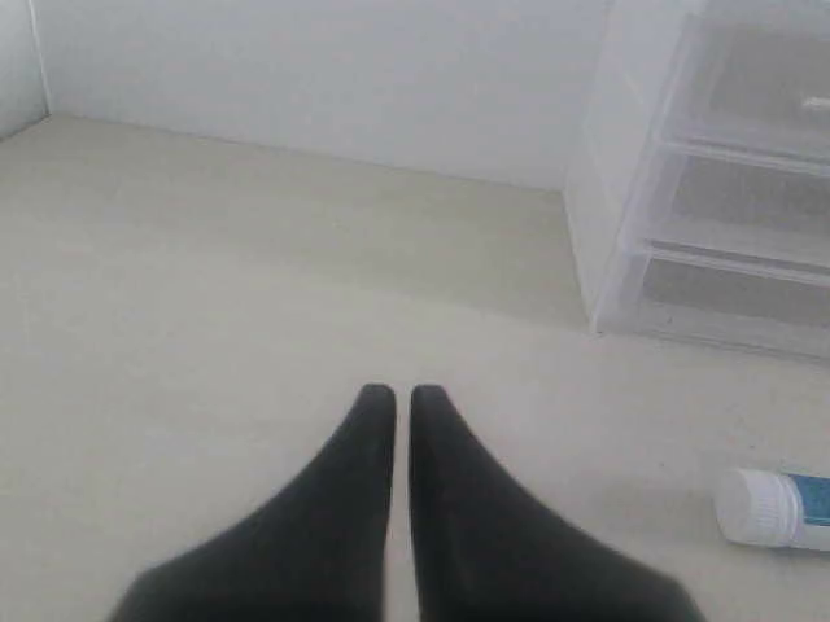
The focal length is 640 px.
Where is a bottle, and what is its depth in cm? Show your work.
Pixel: (774, 509)
Opposite edges: (770, 546), (775, 473)
Apparent span = √((775 - 770)² + (546 - 473)²) = 73 px
Physical span ≈ 3.6 cm
Depth = focal length · physical span / apparent span = 640 · 3.6 / 73 = 31.6 cm
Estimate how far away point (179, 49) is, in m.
0.616
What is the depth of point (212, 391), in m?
0.374
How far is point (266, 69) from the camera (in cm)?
61.5
